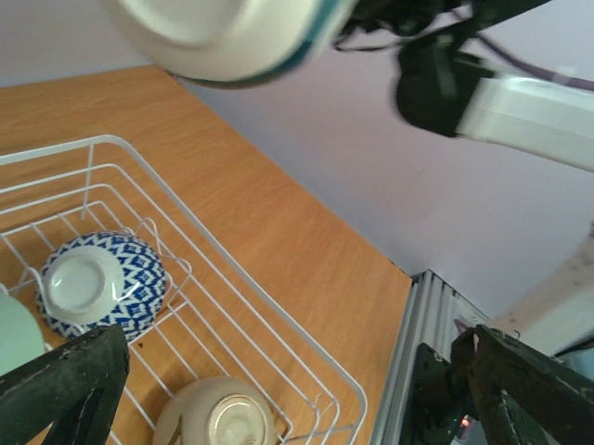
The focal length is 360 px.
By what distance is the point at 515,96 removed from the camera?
276mm

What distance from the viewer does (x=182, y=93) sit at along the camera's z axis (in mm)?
747

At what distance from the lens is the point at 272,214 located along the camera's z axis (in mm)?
649

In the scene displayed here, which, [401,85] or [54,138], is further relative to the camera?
[54,138]

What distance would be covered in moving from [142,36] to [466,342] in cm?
50.5

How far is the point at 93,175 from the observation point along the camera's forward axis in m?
0.502

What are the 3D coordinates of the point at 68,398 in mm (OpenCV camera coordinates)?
(-45, 36, 72)

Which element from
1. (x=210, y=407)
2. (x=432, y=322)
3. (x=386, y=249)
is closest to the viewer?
(x=210, y=407)

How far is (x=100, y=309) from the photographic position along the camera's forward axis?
309mm

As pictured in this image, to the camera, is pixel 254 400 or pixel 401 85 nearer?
pixel 401 85

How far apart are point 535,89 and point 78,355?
0.330 metres

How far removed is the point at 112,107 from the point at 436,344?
2.306 ft

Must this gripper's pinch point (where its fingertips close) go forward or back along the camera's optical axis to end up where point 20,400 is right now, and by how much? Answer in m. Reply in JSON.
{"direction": "back", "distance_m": 0.035}

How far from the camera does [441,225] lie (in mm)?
738

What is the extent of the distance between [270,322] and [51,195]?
32.5 cm

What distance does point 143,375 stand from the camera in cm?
37.5

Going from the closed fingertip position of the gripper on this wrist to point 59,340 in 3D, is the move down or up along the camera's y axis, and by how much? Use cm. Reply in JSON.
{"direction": "down", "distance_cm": 8.6}

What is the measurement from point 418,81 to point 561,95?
10.8cm

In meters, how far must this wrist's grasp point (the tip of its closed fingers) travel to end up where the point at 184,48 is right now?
0.113

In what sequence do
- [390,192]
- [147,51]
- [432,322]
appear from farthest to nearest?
[390,192]
[432,322]
[147,51]

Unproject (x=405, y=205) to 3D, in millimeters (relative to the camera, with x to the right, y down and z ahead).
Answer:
(228, -30, 746)

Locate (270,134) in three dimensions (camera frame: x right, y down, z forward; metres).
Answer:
(-0.051, -0.185, 0.792)

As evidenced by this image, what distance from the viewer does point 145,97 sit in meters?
0.673

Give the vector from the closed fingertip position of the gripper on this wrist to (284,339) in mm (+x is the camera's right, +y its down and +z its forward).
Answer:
(-14, 130, 399)

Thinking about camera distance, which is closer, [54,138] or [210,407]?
[210,407]

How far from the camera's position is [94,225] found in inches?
17.79

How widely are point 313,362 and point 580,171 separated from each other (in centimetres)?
53.5
